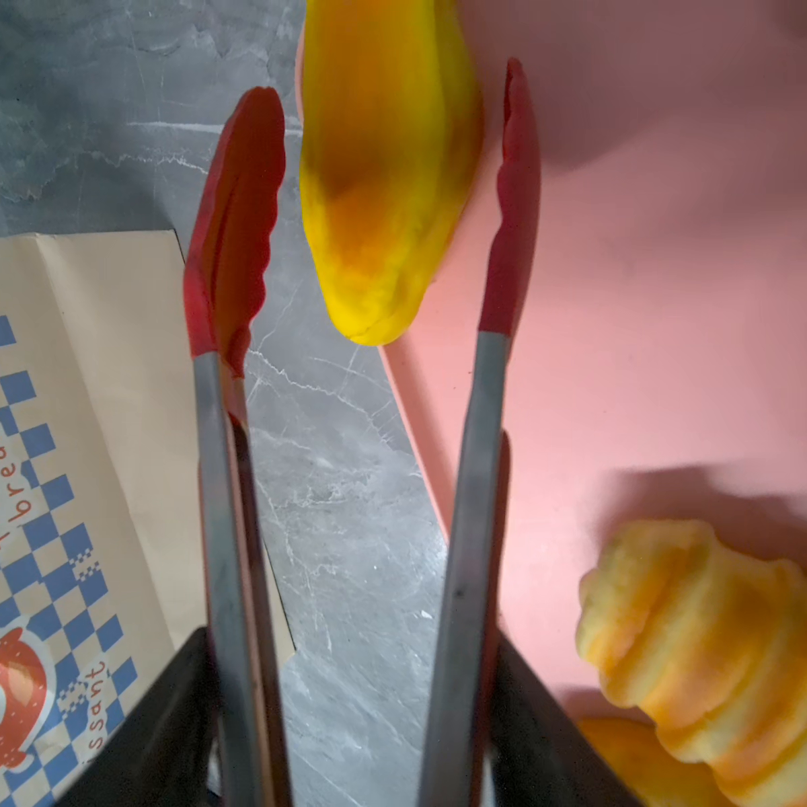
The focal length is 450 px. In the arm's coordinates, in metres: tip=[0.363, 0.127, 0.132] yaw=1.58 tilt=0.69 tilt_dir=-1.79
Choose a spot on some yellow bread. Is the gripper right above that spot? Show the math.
Yellow bread: at (778, 684)
Spot straight below the gripper: (339, 647)
Error right in the picture ≈ 0.080 m
Error up in the picture ≈ -0.028 m
Picture right, in the arm's axes = (cos(yaw), sin(yaw)) = (cos(1.58), sin(1.58)) = (-0.009, 1.000)
Picture up, in the arm's axes = (-sin(yaw), cos(yaw)) = (-1.000, -0.009)
Move = error right × picture right + error up × picture up = 0.080 × (-0.009, 1.000) + (-0.028) × (-1.000, -0.009) = (0.027, 0.080) m
New position = tip + move = (0.363, 0.127) + (0.027, 0.080) = (0.390, 0.207) m
Length of the move = √(0.027² + 0.080²) = 0.084 m
Lined up (within 0.02 m)? 0.084 ≥ 0.02, so no
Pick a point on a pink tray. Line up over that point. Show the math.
Pink tray: at (746, 284)
Spot straight below the gripper: (339, 647)
Error right in the picture ≈ 0.055 m
Error up in the picture ≈ 0.064 m
Picture right, in the arm's axes = (cos(yaw), sin(yaw)) = (cos(1.58), sin(1.58)) = (-0.009, 1.000)
Picture up, in the arm's axes = (-sin(yaw), cos(yaw)) = (-1.000, -0.009)
Move = error right × picture right + error up × picture up = 0.055 × (-0.009, 1.000) + 0.064 × (-1.000, -0.009) = (-0.064, 0.054) m
New position = tip + move = (0.363, 0.127) + (-0.064, 0.054) = (0.299, 0.181) m
Length of the move = √((-0.064)² + 0.054²) = 0.084 m
Lined up before the move (within 0.02 m)? 0.084 ≥ 0.02, so no
